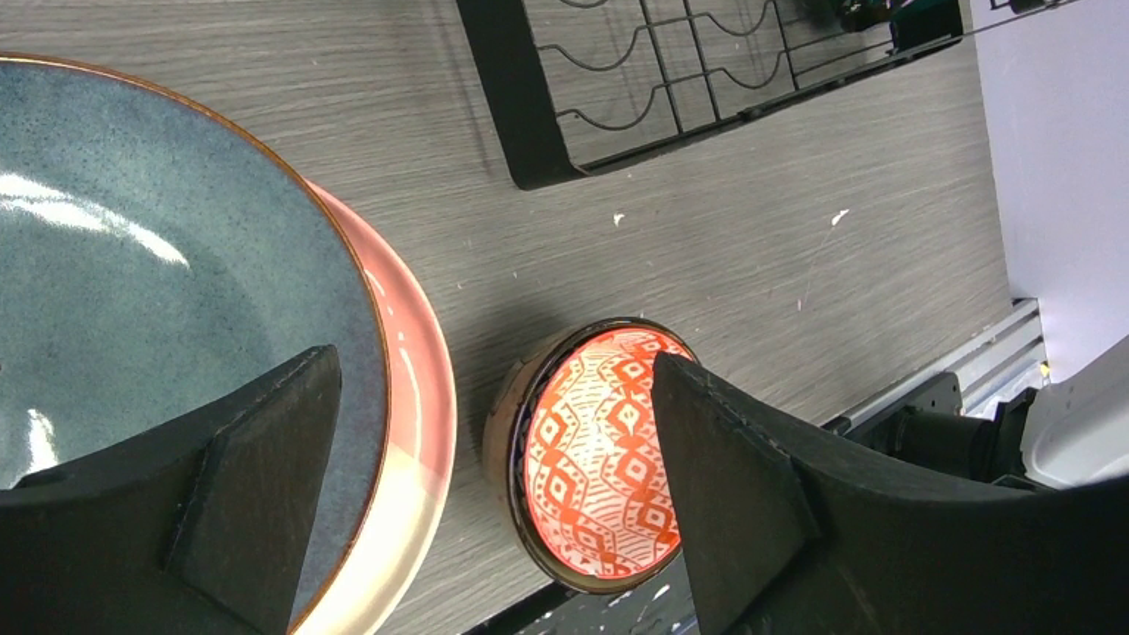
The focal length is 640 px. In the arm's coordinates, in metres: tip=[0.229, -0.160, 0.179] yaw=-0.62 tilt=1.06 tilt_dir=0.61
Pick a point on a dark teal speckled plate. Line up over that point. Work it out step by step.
Dark teal speckled plate: at (121, 265)
Going straight down, the gripper lands at: (366, 354)
Error right in the picture ~ -0.077 m
Error up in the picture ~ 0.030 m
Picture right, in the arm's axes = (cos(yaw), sin(yaw)) = (cos(-0.62), sin(-0.62)) = (0.814, -0.581)
Picture up, in the arm's axes = (-sin(yaw), cos(yaw)) = (0.581, 0.814)
Move = error right * picture right + error up * picture up = -0.077 * (0.814, -0.581) + 0.030 * (0.581, 0.814) = (-0.045, 0.069) m
New position = tip + move = (0.229, -0.160) + (-0.045, 0.069) = (0.184, -0.091) m
Distance to move = sqrt((-0.045)**2 + 0.069**2) = 0.082 m
Lined up before moving (within 0.02 m)? 0.082 >= 0.02, so no
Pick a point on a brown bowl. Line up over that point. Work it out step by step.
Brown bowl: at (571, 450)
Going straight down, the gripper lands at: (366, 354)
Error right in the picture ~ 0.100 m
Error up in the picture ~ -0.044 m
Picture right, in the arm's axes = (cos(yaw), sin(yaw)) = (cos(-0.62), sin(-0.62)) = (0.814, -0.581)
Picture up, in the arm's axes = (-sin(yaw), cos(yaw)) = (0.581, 0.814)
Move = error right * picture right + error up * picture up = 0.100 * (0.814, -0.581) + (-0.044) * (0.581, 0.814) = (0.056, -0.094) m
New position = tip + move = (0.229, -0.160) + (0.056, -0.094) = (0.285, -0.254) m
Distance to move = sqrt(0.056**2 + (-0.094)**2) = 0.109 m
Lined up before moving (within 0.02 m)? 0.109 >= 0.02, so no
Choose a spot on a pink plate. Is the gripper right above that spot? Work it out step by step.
Pink plate: at (359, 598)
Going straight down, the gripper lands at: (366, 354)
Error right in the picture ~ 0.007 m
Error up in the picture ~ -0.093 m
Picture right, in the arm's axes = (cos(yaw), sin(yaw)) = (cos(-0.62), sin(-0.62)) = (0.814, -0.581)
Picture up, in the arm's axes = (-sin(yaw), cos(yaw)) = (0.581, 0.814)
Move = error right * picture right + error up * picture up = 0.007 * (0.814, -0.581) + (-0.093) * (0.581, 0.814) = (-0.048, -0.080) m
New position = tip + move = (0.229, -0.160) + (-0.048, -0.080) = (0.181, -0.240) m
Distance to move = sqrt((-0.048)**2 + (-0.080)**2) = 0.093 m
Lined up (within 0.02 m)? 0.093 >= 0.02, so no
